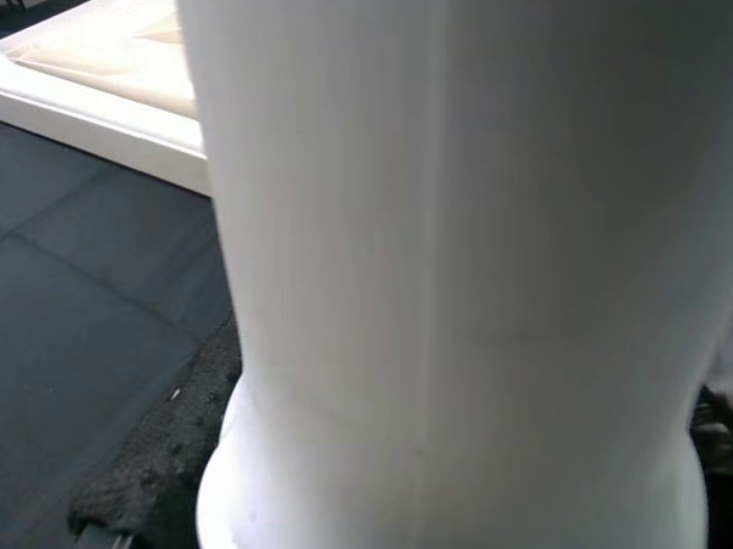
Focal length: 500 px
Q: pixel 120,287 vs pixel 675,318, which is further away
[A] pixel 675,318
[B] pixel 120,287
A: [B]
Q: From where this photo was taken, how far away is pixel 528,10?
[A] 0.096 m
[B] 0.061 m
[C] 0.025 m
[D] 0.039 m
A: [D]
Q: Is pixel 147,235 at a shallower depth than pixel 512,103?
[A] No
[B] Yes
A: [A]
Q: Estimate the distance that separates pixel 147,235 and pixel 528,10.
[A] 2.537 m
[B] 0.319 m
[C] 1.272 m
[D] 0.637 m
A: [B]
